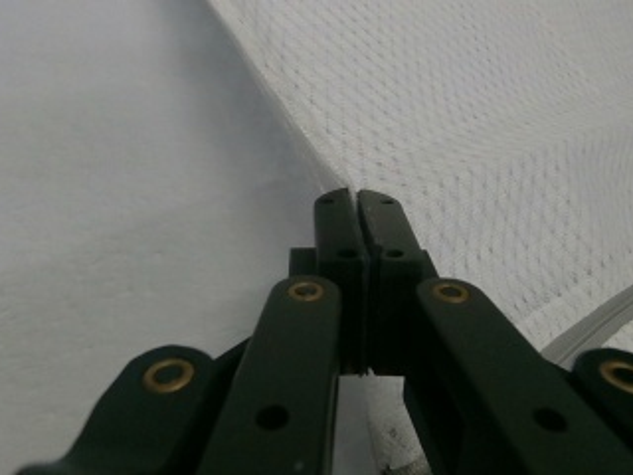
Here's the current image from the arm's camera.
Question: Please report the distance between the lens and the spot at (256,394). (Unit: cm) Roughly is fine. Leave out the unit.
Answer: 5

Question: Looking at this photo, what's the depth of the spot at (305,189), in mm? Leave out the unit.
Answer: 119

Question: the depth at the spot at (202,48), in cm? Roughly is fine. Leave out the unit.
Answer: 15

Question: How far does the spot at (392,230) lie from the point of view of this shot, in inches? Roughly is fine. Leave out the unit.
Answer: 3

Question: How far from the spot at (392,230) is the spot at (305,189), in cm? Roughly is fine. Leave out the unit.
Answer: 4

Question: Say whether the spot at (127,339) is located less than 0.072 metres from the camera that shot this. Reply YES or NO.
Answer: NO.

